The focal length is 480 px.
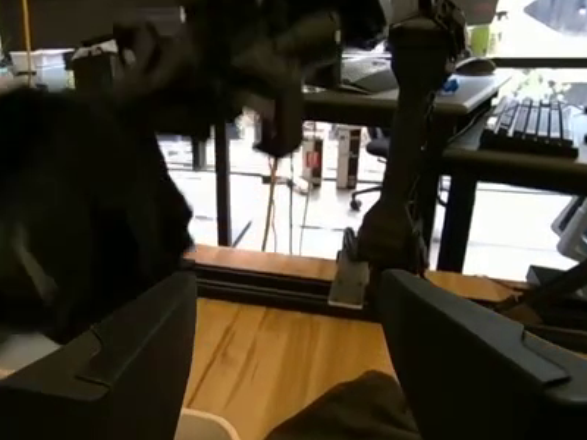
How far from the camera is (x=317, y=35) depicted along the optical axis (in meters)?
0.336

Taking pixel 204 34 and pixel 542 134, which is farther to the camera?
pixel 542 134

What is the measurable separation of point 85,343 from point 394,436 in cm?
50.2

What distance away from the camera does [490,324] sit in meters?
0.080

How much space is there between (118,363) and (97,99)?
0.855ft

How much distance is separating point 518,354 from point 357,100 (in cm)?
107.2

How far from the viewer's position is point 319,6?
33.4 centimetres

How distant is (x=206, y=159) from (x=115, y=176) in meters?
3.231

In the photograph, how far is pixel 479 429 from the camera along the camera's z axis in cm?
7.1

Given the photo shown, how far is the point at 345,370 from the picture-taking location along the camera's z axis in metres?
0.627

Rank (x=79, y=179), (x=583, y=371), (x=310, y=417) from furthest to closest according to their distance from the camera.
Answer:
(x=310, y=417) > (x=79, y=179) > (x=583, y=371)

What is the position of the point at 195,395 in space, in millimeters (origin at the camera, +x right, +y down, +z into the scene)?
(-119, 213, 567)

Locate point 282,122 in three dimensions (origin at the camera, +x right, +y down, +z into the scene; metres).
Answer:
(-0.007, -0.059, 0.287)

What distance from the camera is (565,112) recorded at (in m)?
1.071

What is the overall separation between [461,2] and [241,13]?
102.5 cm

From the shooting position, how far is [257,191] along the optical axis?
316.3cm

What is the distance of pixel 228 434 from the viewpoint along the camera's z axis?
26.9 centimetres

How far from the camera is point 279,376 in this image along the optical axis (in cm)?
60.7

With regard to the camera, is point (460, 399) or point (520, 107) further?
point (520, 107)

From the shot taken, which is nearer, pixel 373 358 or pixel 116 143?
pixel 116 143

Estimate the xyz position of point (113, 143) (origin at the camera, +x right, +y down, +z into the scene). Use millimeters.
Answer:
(-110, -47, 280)

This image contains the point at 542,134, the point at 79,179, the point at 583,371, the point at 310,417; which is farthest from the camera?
the point at 542,134

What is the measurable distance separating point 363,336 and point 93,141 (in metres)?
0.517
